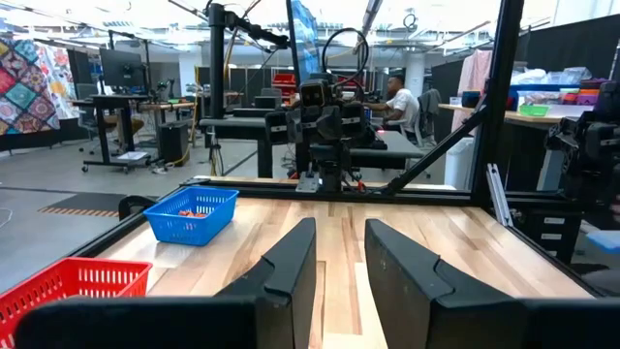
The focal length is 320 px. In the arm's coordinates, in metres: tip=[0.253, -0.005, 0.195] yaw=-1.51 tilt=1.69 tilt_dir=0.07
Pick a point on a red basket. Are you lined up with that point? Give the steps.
Red basket: pixel (95, 277)
Going straight down, the gripper lands: below the picture
Offset right in the picture ≈ -0.263 m
Offset up in the picture ≈ 0.226 m
Picture right, in the arm's axes = (cos(yaw), sin(yaw)) = (cos(-1.51), sin(-1.51)) = (0.061, -0.998)
Picture up, in the arm's axes = (-sin(yaw), cos(yaw)) = (0.998, 0.061)
Move = offset right * picture right + offset up * picture up = -0.263 * (0.061, -0.998) + 0.226 * (0.998, 0.061) = (0.210, 0.276) m
Goal = tip + move = (0.253, -0.005) + (0.210, 0.276) = (0.463, 0.271) m
Distance to move = sqrt(0.210^2 + 0.276^2) = 0.347 m
Lined up (within 0.02 m)? 0.347 >= 0.02, so no
